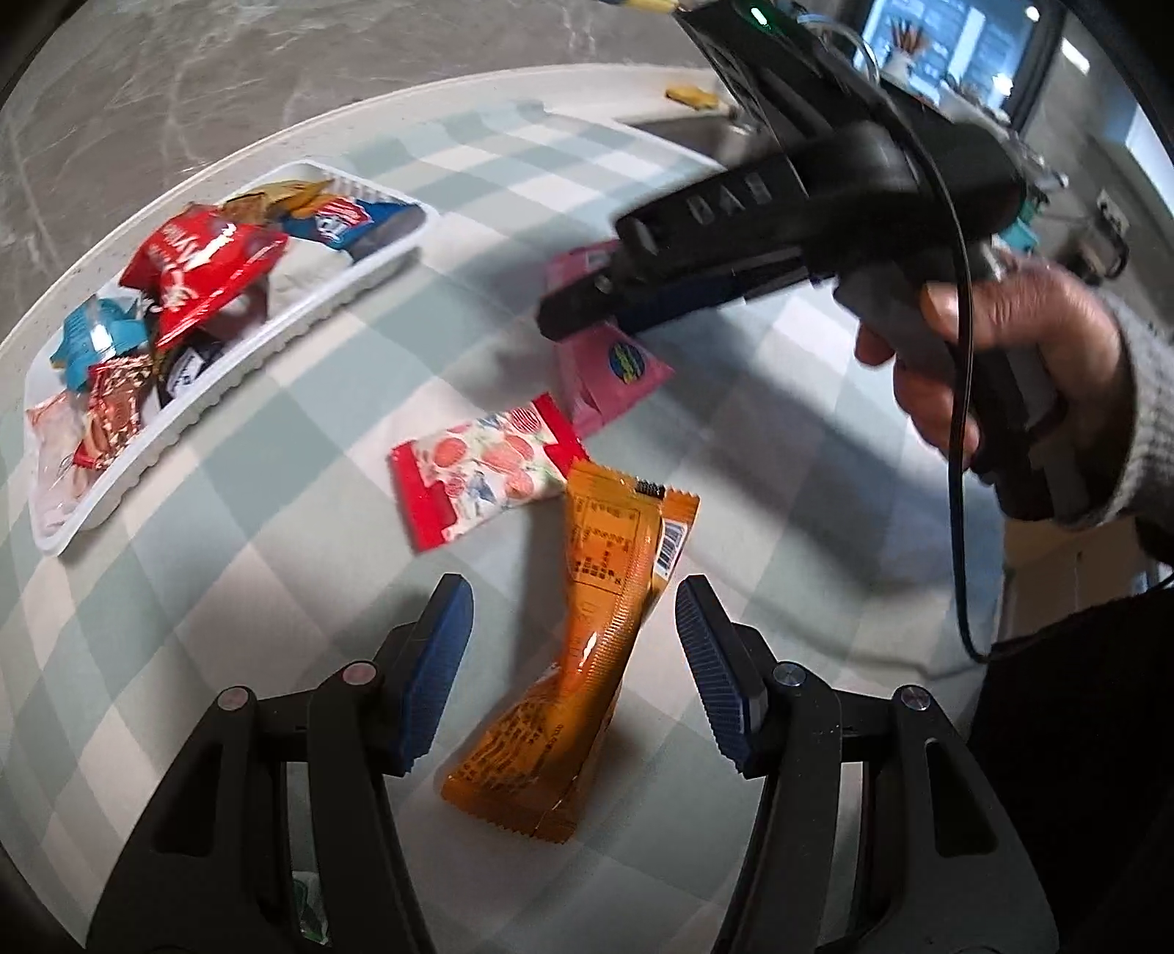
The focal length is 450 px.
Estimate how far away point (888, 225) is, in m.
0.079
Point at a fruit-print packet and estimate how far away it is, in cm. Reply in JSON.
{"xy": [470, 472], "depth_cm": 15.5}
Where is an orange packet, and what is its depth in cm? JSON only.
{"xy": [523, 780], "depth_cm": 10.6}
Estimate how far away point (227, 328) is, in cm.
16.5
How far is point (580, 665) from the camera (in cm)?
11.6
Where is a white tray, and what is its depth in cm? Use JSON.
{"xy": [246, 356], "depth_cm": 15.5}
